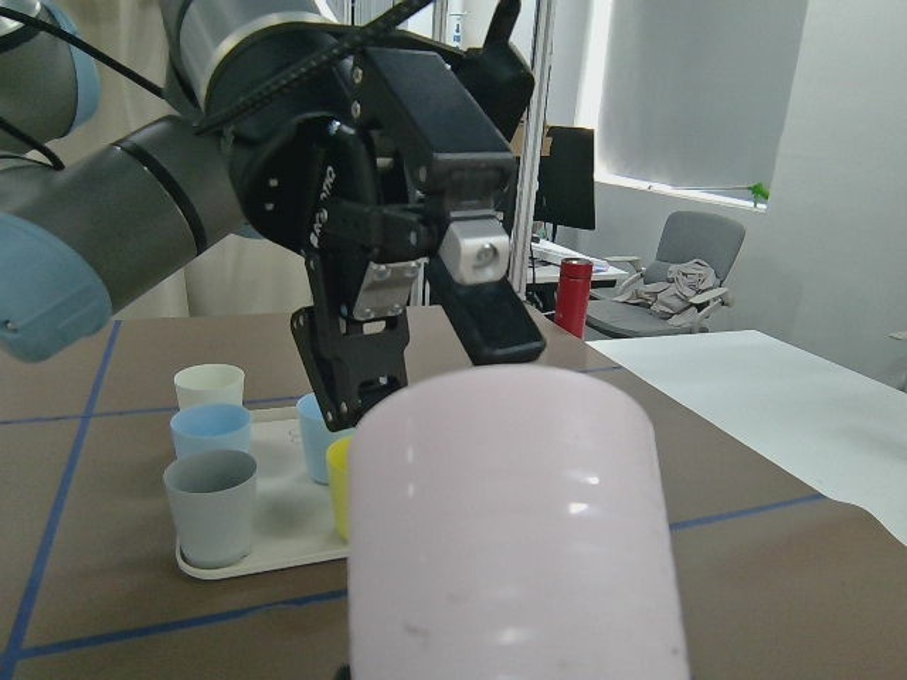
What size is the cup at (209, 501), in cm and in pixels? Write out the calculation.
Physical span ≈ 10.0 cm
Edge pixels: (209, 451), (209, 567)
Span in the image = 567 - 451 = 116 px
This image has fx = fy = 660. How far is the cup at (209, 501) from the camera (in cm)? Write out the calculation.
Distance = focal length × physical span / span in the image = 660 × 10.0 / 116 = 56.9 cm
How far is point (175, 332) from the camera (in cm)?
113.7
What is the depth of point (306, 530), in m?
0.631
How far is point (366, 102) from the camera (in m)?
0.254
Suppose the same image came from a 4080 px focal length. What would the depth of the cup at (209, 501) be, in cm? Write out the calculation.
Distance = focal length × physical span / span in the image = 4080 × 10.0 / 116 = 351.7 cm
